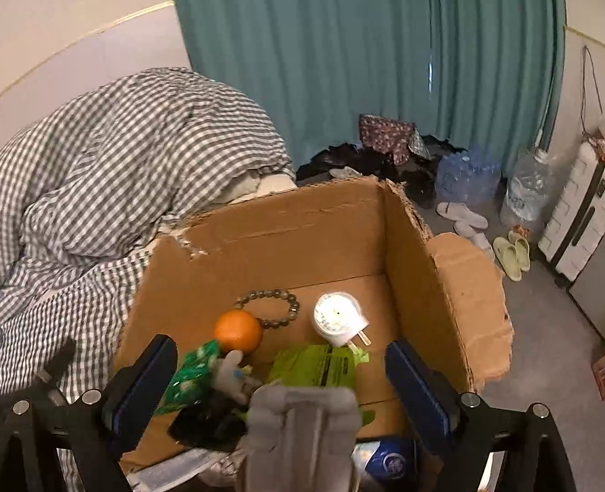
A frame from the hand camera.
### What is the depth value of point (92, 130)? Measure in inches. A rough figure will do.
17 inches.

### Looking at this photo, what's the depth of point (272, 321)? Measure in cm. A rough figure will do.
35 centimetres.

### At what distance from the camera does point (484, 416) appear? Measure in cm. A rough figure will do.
6 centimetres.

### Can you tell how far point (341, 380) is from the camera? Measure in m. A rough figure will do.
0.21 metres.

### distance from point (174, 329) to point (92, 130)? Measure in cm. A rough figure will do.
48 centimetres.

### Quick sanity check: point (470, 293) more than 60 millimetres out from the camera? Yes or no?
Yes.

